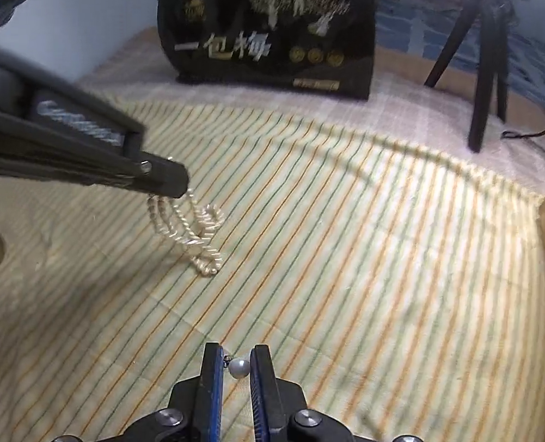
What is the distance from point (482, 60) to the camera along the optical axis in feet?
0.844

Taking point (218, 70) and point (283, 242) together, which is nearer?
point (283, 242)

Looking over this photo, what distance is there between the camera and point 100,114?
0.081 meters

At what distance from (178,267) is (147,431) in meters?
0.139

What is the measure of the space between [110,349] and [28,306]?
80mm

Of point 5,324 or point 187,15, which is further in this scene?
point 187,15

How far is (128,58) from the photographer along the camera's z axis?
1.540ft

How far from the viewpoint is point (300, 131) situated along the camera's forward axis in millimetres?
288

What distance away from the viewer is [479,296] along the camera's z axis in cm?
17.8

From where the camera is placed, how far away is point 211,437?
0.223 feet

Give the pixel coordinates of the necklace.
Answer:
(193, 230)

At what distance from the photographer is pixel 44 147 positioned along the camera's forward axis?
0.219 ft

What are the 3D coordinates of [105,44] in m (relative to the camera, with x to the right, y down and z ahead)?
(-0.274, -0.320, 0.473)

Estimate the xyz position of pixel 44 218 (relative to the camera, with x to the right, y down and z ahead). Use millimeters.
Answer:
(-187, -7, 232)

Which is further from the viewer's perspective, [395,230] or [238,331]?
[395,230]

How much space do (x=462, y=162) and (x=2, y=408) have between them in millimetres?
387

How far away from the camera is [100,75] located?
43.6cm

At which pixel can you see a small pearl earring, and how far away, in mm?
[239, 367], 124 mm

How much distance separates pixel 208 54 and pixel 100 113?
30.9cm
